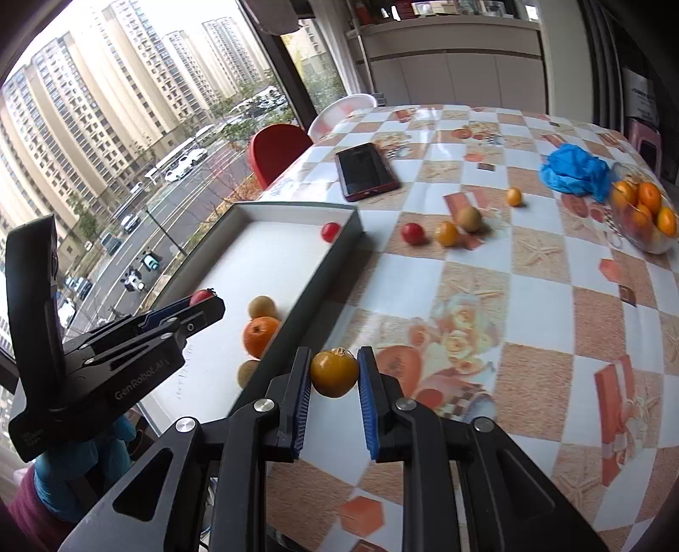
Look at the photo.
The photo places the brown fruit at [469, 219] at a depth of 215 millimeters.
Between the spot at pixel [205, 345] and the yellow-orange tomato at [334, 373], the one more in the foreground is the yellow-orange tomato at [334, 373].
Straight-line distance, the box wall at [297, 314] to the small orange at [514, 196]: 253 millimeters.
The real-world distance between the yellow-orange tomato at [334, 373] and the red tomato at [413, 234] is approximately 172 millimeters.
